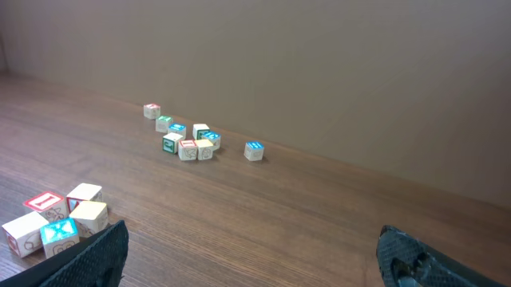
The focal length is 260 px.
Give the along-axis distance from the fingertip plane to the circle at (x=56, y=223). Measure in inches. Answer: The circle at (x=56, y=223) is 5.6 in ahead.
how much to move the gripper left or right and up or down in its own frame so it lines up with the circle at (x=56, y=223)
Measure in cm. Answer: It's 21.5 cm left and 12.4 cm down.
